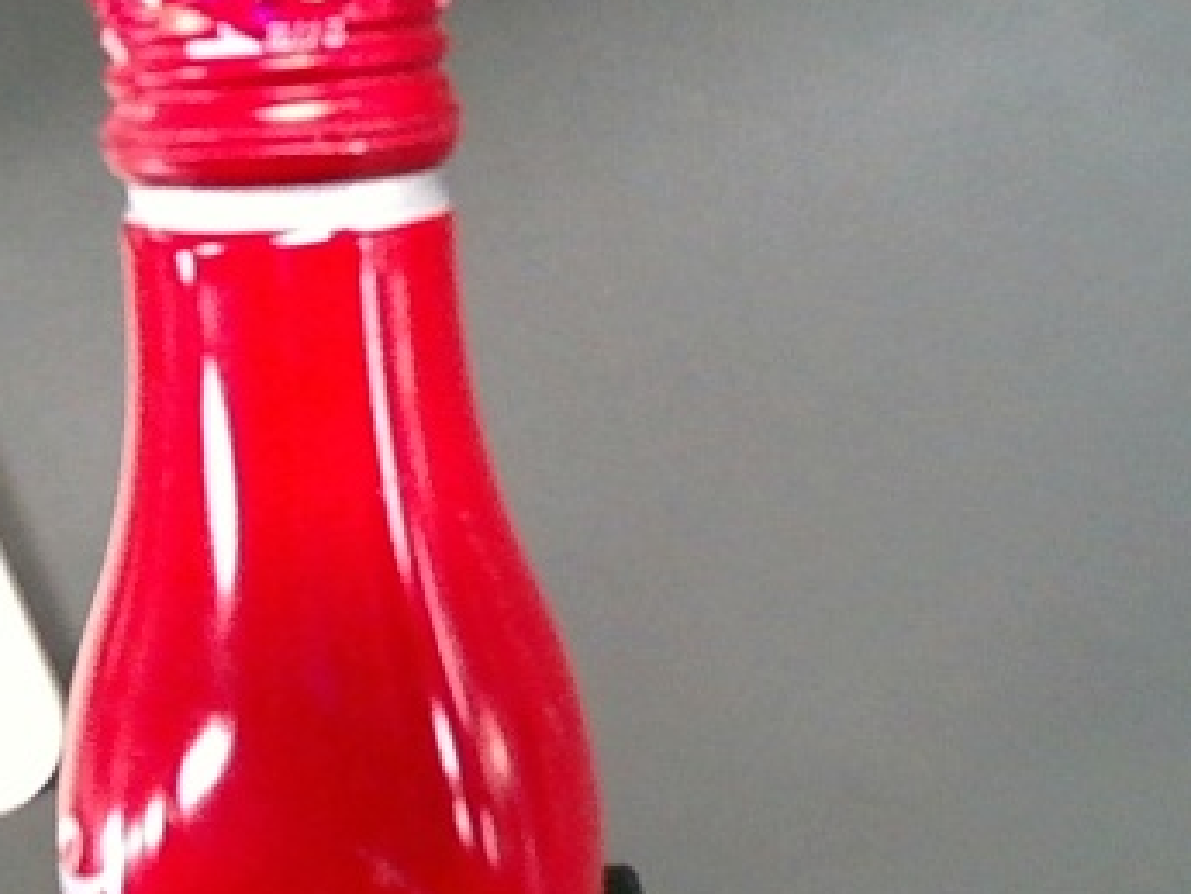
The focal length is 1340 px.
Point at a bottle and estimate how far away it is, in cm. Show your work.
Location: (329, 833)
Opposite edges: (91, 616), (550, 616)
Apparent size = 550 - 91 = 459 px
Real size ~ 4.1 cm
Distance from the camera = focal length * real size / apparent size = 1340 * 4.1 / 459 = 12.0 cm
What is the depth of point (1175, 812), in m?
0.45
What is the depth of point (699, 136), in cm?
42.0
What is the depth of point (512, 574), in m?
0.12
